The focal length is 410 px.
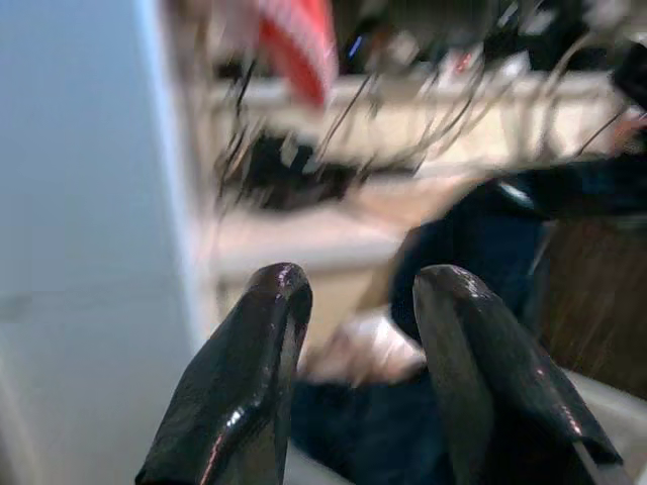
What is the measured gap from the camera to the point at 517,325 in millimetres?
70

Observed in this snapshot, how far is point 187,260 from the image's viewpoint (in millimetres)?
311

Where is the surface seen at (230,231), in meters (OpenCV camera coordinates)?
(-0.136, -0.016, 0.584)

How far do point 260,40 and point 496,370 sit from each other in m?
0.376

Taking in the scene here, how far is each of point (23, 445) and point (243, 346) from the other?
349 mm

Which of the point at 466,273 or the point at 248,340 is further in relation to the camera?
the point at 466,273

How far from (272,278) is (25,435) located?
335 mm

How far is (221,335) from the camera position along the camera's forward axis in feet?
0.229

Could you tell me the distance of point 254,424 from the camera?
58 millimetres

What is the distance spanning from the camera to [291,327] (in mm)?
79

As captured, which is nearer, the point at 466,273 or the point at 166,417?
the point at 166,417

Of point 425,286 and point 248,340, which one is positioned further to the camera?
point 425,286

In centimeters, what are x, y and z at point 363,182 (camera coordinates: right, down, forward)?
(7.6, -12.7, 85.6)

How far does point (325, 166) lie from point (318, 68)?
0.523 meters

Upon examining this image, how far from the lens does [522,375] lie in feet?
0.199

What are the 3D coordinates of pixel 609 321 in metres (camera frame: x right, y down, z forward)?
(0.363, 0.101, 0.523)

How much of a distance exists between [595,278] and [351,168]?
515 millimetres

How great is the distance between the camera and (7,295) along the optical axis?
27.5 cm

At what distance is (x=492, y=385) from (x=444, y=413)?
0.024 metres

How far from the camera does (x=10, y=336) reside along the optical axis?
285 mm

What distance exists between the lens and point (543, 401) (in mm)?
58
